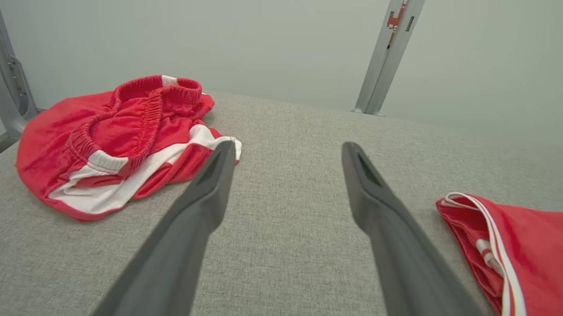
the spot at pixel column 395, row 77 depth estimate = 0.701 metres.
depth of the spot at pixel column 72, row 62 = 0.709 metres.
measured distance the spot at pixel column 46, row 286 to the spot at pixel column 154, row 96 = 0.166 metres.
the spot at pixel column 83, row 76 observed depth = 0.731 metres.
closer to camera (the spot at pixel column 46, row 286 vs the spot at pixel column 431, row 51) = The spot at pixel column 46, row 286.
